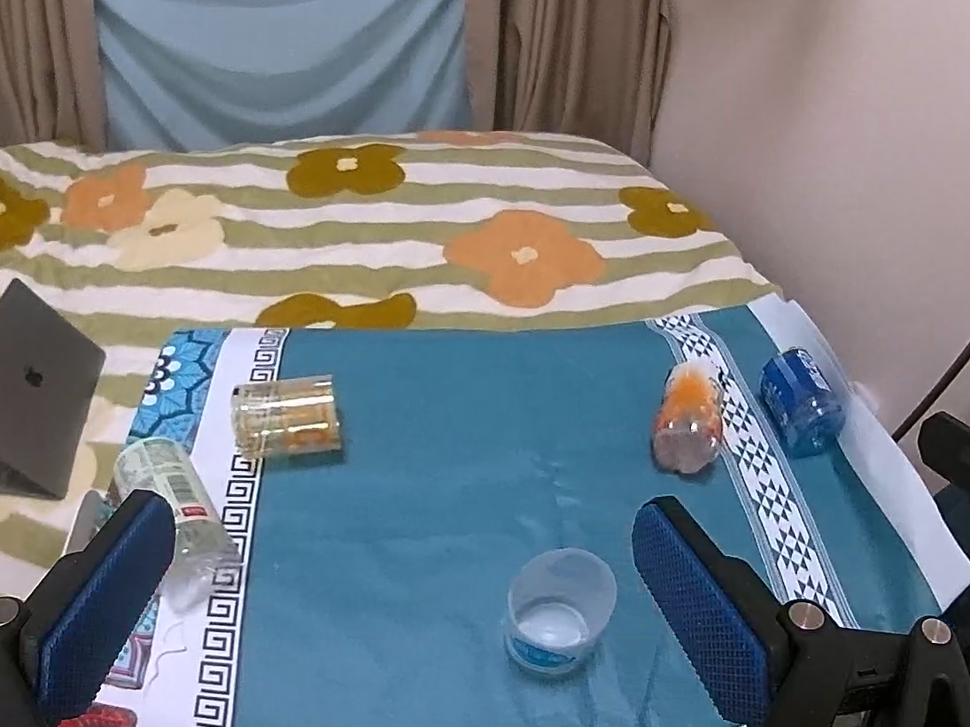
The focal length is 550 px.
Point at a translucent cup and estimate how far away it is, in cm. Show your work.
Position in the image: (290, 416)
Edge pixels: (233, 423), (337, 412)
Apparent size = √((337 − 233)² + (423 − 412)²) = 105 px
Real size ≈ 8.0 cm
Depth = focal length × real size / apparent size = 550 × 8.0 / 105 = 41.9 cm
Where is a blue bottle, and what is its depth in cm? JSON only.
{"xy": [807, 412], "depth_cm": 38.6}
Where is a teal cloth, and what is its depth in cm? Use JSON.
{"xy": [314, 33], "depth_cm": 136.4}
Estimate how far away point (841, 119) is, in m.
0.733
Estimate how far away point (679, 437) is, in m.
0.383
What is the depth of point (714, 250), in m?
0.917
